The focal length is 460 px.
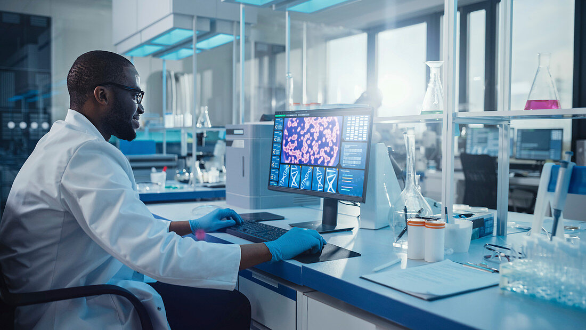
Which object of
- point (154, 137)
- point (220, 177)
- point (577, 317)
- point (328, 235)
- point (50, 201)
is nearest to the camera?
point (577, 317)

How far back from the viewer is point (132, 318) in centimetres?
116

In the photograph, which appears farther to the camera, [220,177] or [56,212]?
[220,177]

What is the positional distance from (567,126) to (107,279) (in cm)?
480

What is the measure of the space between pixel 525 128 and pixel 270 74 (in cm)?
358

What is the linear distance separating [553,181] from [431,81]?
674 millimetres

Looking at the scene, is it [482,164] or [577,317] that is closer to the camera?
[577,317]

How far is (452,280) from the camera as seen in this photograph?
1021 millimetres

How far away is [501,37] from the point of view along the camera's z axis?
65.5 inches

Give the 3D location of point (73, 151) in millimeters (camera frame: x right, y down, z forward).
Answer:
(-541, -33, 1120)

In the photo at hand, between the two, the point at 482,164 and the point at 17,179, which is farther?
the point at 482,164

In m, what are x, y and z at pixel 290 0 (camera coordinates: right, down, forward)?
(-0.01, -0.77, 2.13)

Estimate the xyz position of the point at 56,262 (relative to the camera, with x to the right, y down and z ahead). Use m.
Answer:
(-0.59, 0.24, 1.13)

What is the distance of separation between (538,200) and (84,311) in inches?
44.2

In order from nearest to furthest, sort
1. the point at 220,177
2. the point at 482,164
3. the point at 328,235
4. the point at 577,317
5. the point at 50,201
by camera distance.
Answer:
1. the point at 577,317
2. the point at 50,201
3. the point at 328,235
4. the point at 220,177
5. the point at 482,164

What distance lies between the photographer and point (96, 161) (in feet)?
3.70

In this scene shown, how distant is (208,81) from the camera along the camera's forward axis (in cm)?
652

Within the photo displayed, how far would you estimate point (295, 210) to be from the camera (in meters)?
2.14

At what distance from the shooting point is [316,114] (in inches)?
66.1

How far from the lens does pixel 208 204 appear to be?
2.32 meters

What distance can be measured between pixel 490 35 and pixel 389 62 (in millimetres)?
1378

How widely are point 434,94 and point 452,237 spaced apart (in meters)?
0.55

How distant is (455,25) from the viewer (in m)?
1.39
